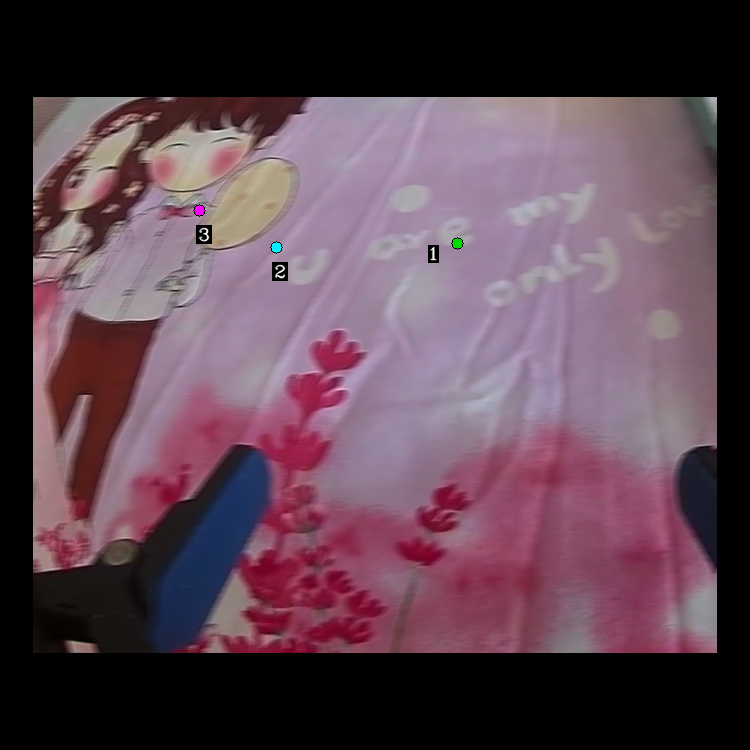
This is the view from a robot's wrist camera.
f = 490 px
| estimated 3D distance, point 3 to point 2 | 73mm |
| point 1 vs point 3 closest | point 1 |
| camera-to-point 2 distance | 240mm |
